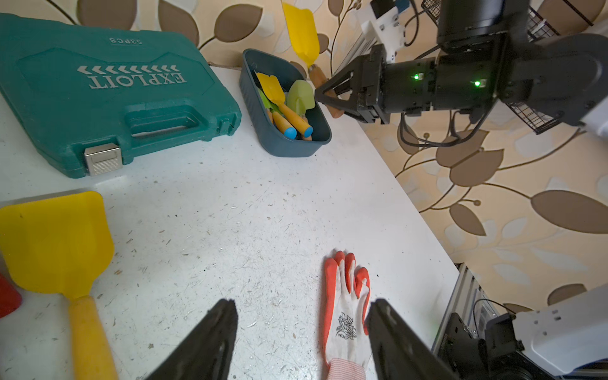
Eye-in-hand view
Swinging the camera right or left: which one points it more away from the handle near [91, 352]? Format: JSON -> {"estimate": "right"}
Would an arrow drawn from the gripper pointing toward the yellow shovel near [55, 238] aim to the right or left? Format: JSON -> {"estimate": "left"}
